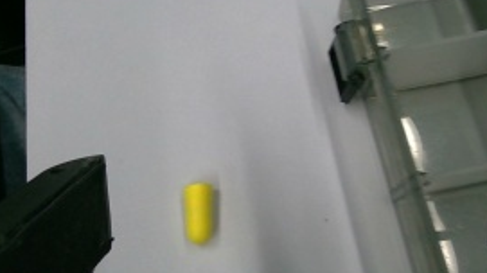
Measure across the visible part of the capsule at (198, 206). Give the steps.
Real size ≈ 2.4 cm
Opposite edges: (198, 184), (198, 243)
Apparent size = 243 - 184 = 59 px
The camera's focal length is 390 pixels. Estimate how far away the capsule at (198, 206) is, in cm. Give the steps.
Depth = focal length * real size / apparent size = 390 * 2.4 / 59 = 15.9 cm
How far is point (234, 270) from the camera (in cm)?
16.4
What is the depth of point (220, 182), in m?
0.176
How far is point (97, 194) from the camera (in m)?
0.080
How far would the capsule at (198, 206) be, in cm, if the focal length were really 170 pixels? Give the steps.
Depth = focal length * real size / apparent size = 170 * 2.4 / 59 = 6.9 cm
